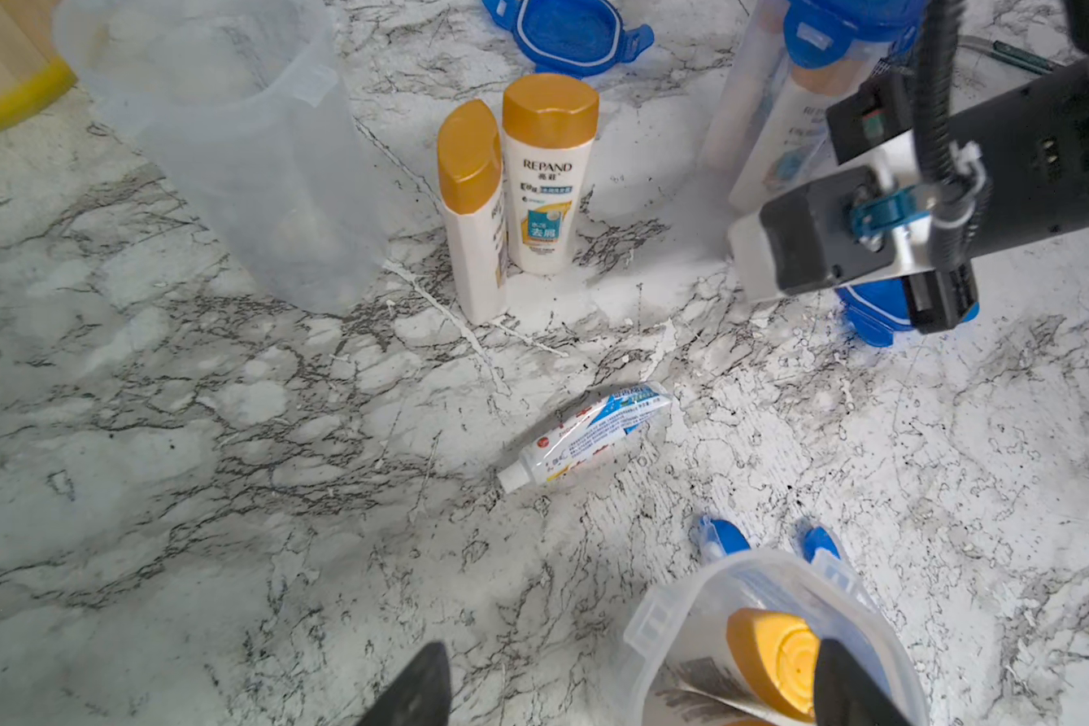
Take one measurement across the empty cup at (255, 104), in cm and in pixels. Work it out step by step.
Actual span ≈ 8.0 cm
Edge pixels: (173, 184), (335, 28)
Span in the image = √((335 − 173)² + (184 − 28)²) = 225 px
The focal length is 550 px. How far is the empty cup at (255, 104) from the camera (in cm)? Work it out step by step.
Depth = focal length × actual span / span in the image = 550 × 8.0 / 225 = 19.6 cm
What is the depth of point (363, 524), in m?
0.257
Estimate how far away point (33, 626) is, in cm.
21.9
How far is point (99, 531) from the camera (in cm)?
23.4
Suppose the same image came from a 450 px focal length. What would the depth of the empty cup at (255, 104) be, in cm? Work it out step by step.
Depth = focal length × actual span / span in the image = 450 × 8.0 / 225 = 16.0 cm
